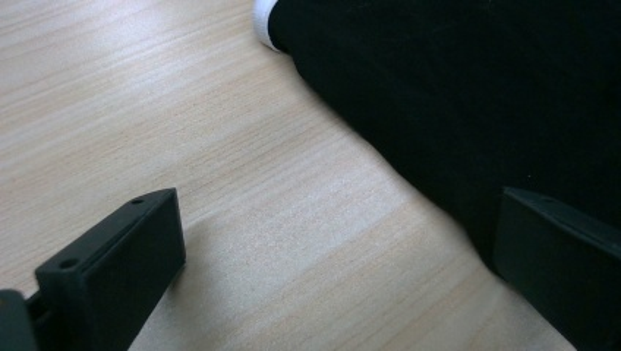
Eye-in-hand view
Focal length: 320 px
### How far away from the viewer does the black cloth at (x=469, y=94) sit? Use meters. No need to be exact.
Approximately 0.12 meters

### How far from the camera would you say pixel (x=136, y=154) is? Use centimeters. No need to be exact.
Approximately 12 centimeters

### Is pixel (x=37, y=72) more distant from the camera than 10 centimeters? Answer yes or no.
Yes

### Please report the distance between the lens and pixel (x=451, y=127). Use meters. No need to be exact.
Approximately 0.10 meters

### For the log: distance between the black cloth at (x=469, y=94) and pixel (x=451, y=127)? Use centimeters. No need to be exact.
Approximately 3 centimeters

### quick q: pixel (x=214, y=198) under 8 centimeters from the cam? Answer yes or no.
No

